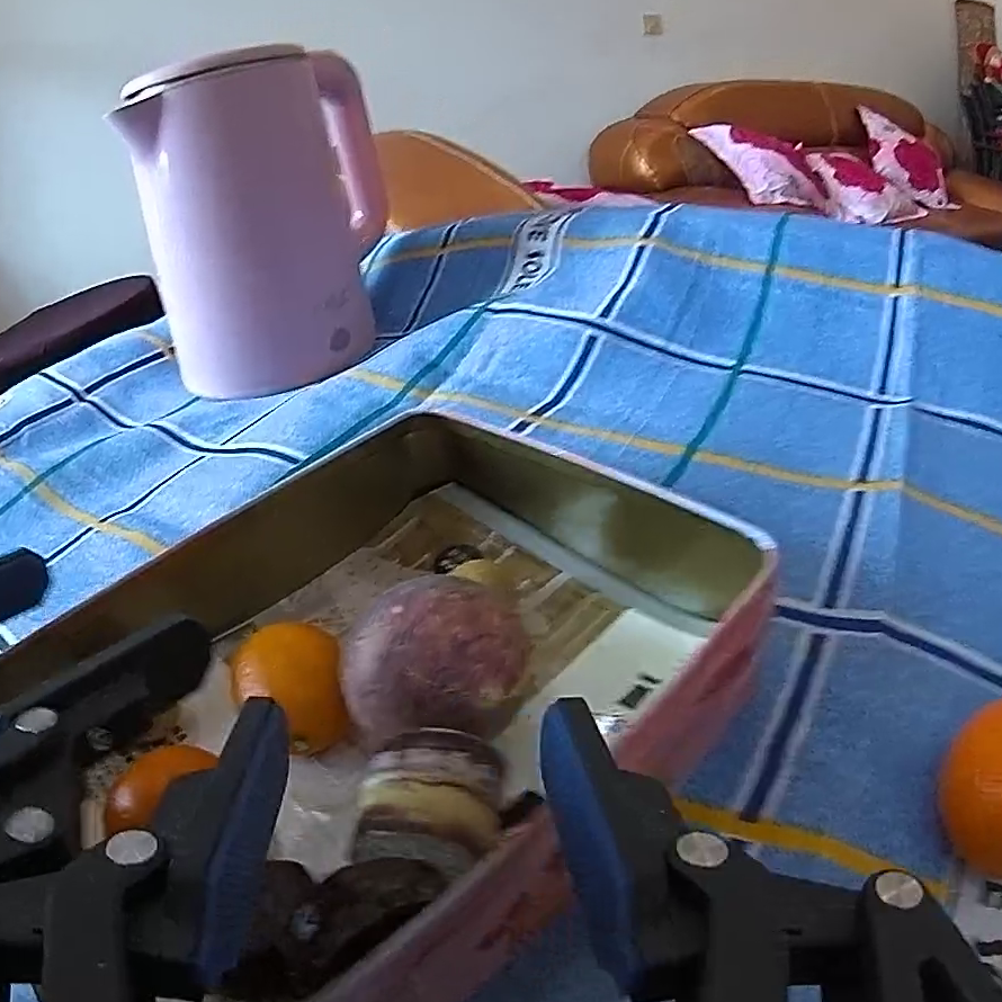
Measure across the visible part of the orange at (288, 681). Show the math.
Real size ~ 3.7 cm
Opposite edges: (279, 622), (299, 753)
Size in pixels = sqrt((299 - 279)**2 + (753 - 622)**2) = 133 px
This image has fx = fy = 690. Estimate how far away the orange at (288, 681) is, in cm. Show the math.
Distance from the camera = focal length * real size / size in pixels = 690 * 3.7 / 133 = 19.2 cm
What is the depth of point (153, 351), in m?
0.48
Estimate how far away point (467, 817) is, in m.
0.14
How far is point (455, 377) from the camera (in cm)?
36.9
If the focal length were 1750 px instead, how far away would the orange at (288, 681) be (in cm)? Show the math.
Distance from the camera = focal length * real size / size in pixels = 1750 * 3.7 / 133 = 48.7 cm
